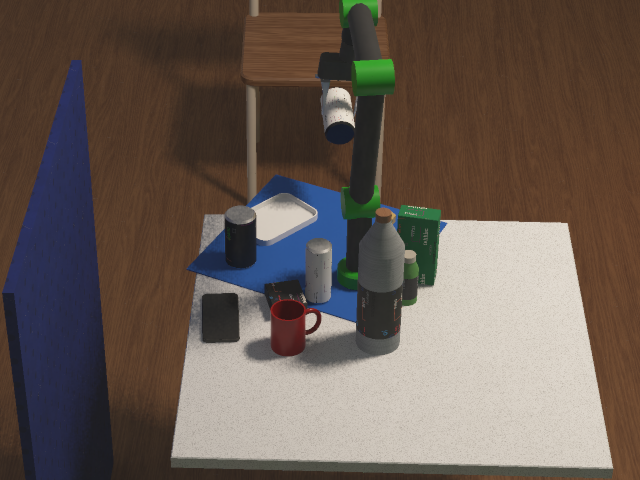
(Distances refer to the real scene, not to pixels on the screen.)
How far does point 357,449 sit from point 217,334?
1.378ft

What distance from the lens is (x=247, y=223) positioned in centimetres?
330.7

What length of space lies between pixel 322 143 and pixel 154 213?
65.9 centimetres

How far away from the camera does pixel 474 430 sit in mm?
2979

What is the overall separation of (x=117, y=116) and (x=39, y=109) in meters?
0.27

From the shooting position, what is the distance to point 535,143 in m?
5.25

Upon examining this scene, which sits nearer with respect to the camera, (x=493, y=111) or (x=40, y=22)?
(x=493, y=111)

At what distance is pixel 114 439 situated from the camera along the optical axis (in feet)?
13.33

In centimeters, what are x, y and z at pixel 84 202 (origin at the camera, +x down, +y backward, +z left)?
(-8.0, -342.6, 50.3)

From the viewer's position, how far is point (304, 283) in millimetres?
3337

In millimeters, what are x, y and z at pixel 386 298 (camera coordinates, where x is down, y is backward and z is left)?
(112, -3074, -127)

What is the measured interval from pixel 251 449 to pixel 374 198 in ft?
1.95

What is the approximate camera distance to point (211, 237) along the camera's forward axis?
347.1 centimetres

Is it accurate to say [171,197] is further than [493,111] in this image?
No

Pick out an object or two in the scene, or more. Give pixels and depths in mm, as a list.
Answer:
- phone (220, 318): 3228 mm
- bottle (380, 287): 3057 mm

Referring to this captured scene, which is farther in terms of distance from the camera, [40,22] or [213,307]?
[40,22]

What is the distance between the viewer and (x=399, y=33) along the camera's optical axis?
5857 millimetres

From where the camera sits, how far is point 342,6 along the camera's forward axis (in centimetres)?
326.3
